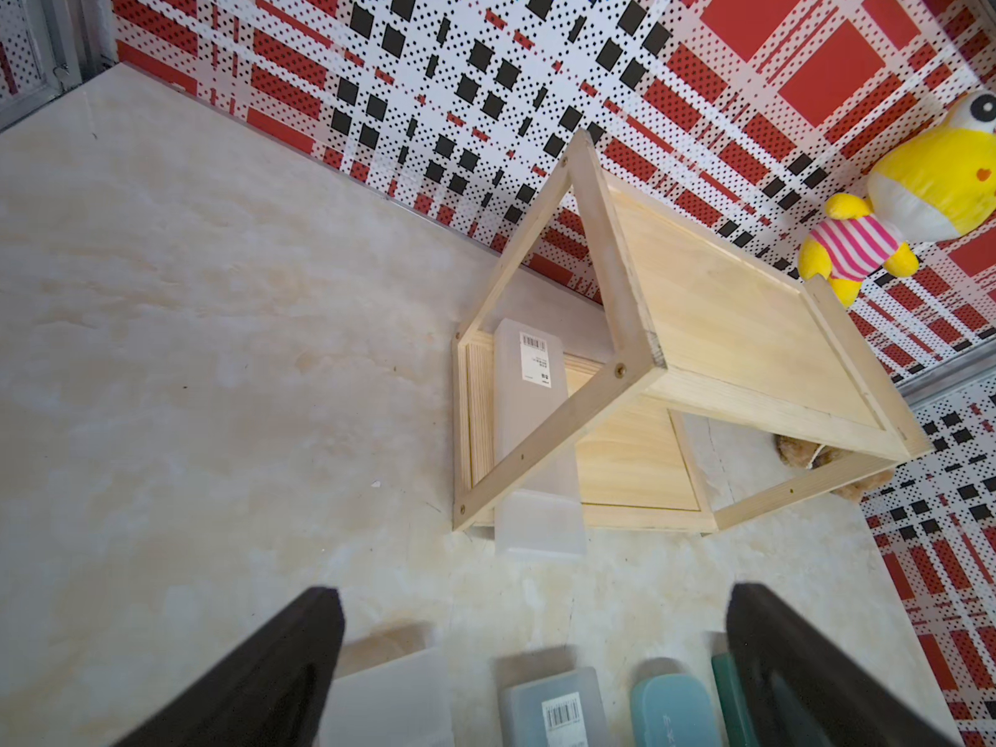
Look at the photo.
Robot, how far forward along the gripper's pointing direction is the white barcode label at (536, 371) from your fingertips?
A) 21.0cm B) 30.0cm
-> B) 30.0cm
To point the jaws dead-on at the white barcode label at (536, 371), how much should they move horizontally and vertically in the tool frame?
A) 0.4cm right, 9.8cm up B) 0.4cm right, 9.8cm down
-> B) 0.4cm right, 9.8cm down
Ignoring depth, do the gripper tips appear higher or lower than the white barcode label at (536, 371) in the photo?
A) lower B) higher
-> A) lower
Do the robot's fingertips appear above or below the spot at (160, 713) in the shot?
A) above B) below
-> A) above
